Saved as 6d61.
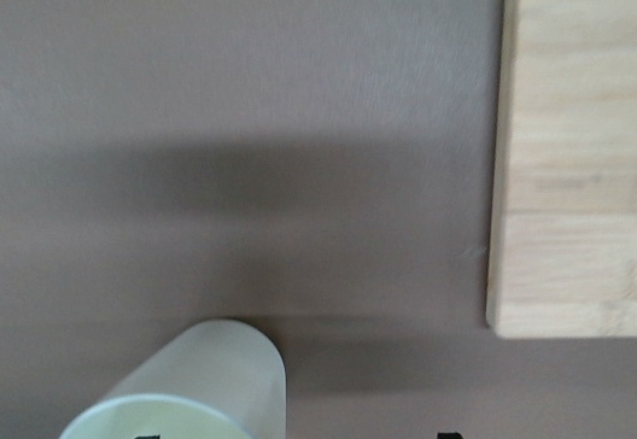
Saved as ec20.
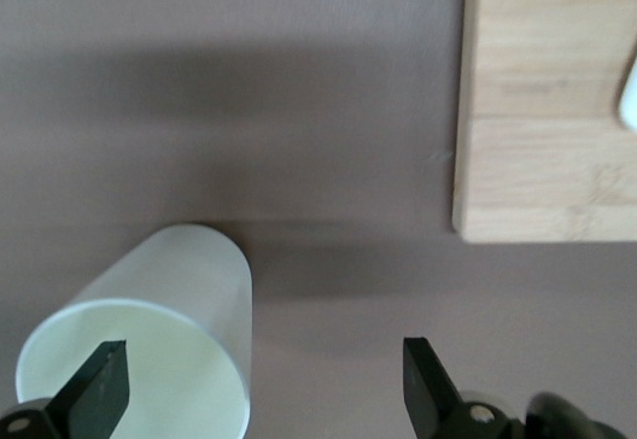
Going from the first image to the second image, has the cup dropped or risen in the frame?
Risen
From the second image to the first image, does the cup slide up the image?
No
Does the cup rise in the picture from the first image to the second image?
Yes
